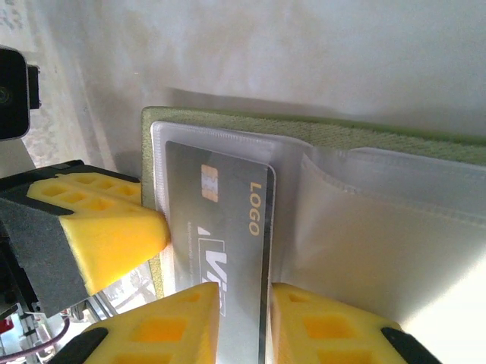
<question>does the card holder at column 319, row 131 fall within 3 inches of gripper tips</question>
<answer>Yes</answer>
<question>TCP to the dark grey card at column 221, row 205, side/vertical/depth components? Report lengths in inches. Roughly is fine. Answer in a sentence.</question>
<answer>In the end effector's own frame, reaching the dark grey card takes a move of 0 inches to the left, 1 inch up and 1 inch forward.</answer>
